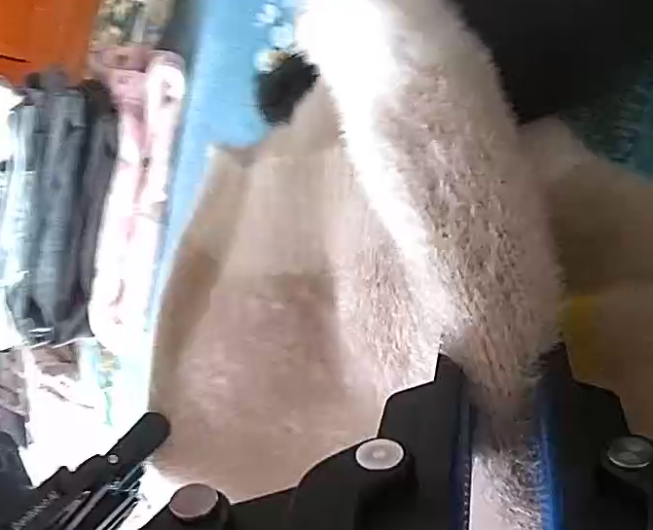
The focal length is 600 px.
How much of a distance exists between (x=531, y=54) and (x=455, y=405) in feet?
0.450

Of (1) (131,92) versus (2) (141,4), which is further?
(2) (141,4)

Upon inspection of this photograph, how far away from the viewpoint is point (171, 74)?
558 millimetres

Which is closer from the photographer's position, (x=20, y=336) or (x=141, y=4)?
(x=20, y=336)

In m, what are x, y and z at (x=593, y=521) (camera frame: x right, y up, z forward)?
(0.031, -0.034, 0.066)

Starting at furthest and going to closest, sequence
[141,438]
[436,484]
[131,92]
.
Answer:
1. [131,92]
2. [141,438]
3. [436,484]

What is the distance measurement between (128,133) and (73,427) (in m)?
0.550

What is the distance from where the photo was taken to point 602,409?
0.084 meters

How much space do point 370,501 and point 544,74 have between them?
162 millimetres

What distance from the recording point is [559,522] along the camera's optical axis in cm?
6.7

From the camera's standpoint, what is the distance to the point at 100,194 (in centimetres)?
57.7

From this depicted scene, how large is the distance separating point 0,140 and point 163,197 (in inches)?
7.28

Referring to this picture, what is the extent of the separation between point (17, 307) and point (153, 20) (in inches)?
15.31

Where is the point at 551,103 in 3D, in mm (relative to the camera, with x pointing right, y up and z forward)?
(78, 57, 195)

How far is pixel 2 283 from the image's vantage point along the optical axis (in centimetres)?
56.1

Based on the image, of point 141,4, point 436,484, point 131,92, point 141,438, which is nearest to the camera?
point 436,484

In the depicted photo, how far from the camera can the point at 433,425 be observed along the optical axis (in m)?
0.089

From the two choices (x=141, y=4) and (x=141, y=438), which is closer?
(x=141, y=438)

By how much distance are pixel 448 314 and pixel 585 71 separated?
12.8 cm

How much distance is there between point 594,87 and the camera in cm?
19.1

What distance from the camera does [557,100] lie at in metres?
0.195

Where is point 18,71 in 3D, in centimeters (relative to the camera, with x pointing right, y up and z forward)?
(-60.2, 32.5, 98.2)

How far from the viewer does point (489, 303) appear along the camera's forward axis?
101 mm
